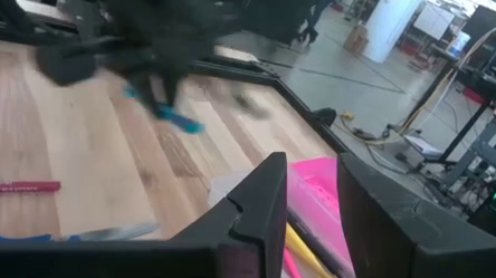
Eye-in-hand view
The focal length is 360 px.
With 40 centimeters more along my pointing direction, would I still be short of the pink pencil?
nope
